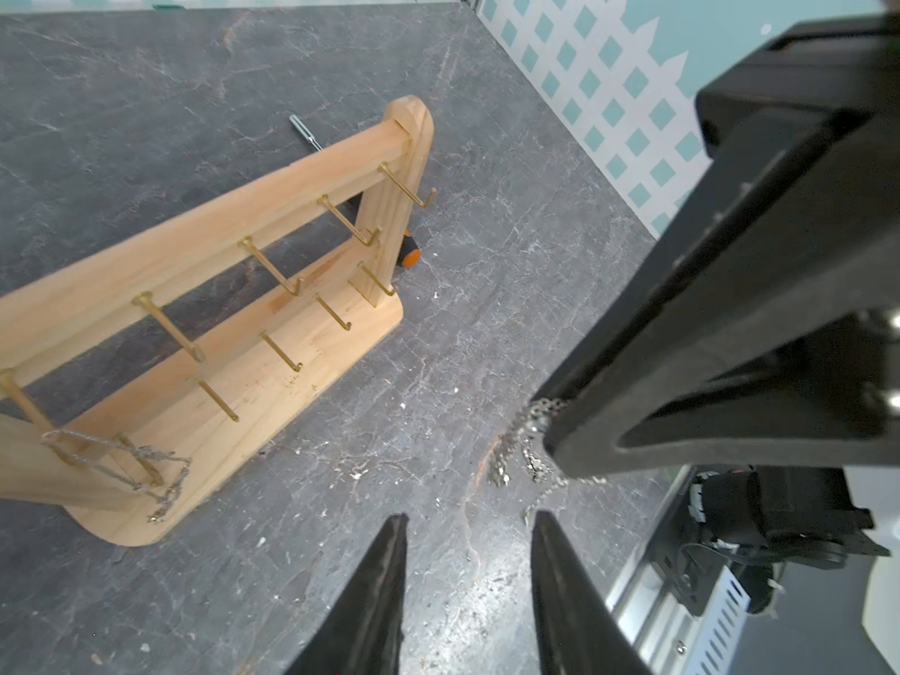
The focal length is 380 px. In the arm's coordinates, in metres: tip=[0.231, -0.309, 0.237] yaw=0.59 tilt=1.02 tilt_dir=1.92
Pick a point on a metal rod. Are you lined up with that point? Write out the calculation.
Metal rod: pixel (143, 301)
Spot straight below the gripper: (361, 546)
Gap right in the picture ≈ -0.104 m
Gap up in the picture ≈ 0.070 m
Picture right, in the arm's axes = (cos(yaw), sin(yaw)) = (cos(0.59), sin(0.59)) = (0.831, 0.556)
Picture up, in the arm's axes = (-sin(yaw), cos(yaw)) = (-0.556, 0.831)
Move = gap right × picture right + gap up × picture up = -0.104 × (0.831, 0.556) + 0.070 × (-0.556, 0.831) = (-0.125, 0.000) m
New position = tip + move = (0.231, -0.309) + (-0.125, 0.000) = (0.106, -0.309) m
Distance to move = √((-0.125)² + 0.000²) = 0.125 m
Lined up (within 0.02 m)? 0.125 ≥ 0.02, so no
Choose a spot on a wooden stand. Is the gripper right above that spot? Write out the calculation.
Wooden stand: pixel (217, 399)
Spot straight below the gripper: (361, 546)
Gap right in the picture ≈ -0.096 m
Gap up in the picture ≈ 0.067 m
Picture right, in the arm's axes = (cos(yaw), sin(yaw)) = (cos(0.59), sin(0.59)) = (0.831, 0.556)
Picture up, in the arm's axes = (-sin(yaw), cos(yaw)) = (-0.556, 0.831)
Move = gap right × picture right + gap up × picture up = -0.096 × (0.831, 0.556) + 0.067 × (-0.556, 0.831) = (-0.117, 0.002) m
New position = tip + move = (0.231, -0.309) + (-0.117, 0.002) = (0.114, -0.307) m
Distance to move = √((-0.117)² + 0.002²) = 0.117 m
Lined up (within 0.02 m)? 0.117 ≥ 0.02, so no
